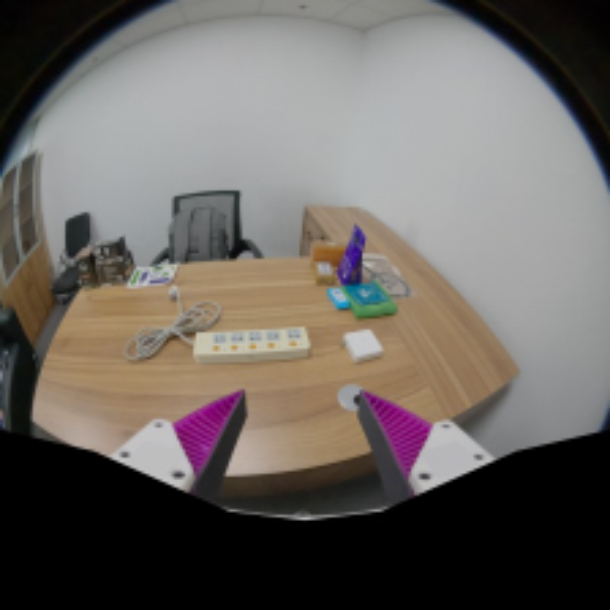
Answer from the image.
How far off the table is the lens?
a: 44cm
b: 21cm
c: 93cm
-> a
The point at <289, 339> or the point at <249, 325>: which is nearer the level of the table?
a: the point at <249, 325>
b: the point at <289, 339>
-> a
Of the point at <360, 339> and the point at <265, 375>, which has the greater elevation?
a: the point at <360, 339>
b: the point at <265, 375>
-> a
